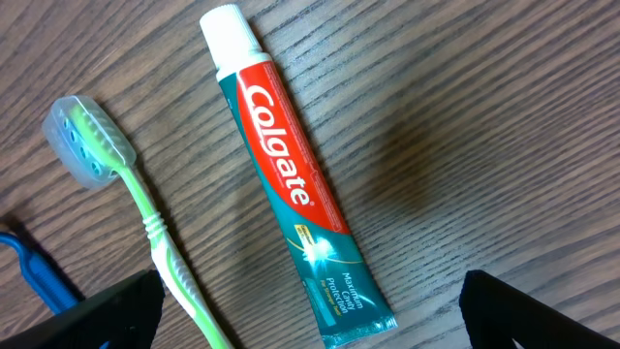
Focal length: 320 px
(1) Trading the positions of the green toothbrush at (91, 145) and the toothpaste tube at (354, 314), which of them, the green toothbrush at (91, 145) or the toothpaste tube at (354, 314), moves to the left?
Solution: the toothpaste tube
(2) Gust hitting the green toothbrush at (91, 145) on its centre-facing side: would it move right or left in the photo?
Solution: left
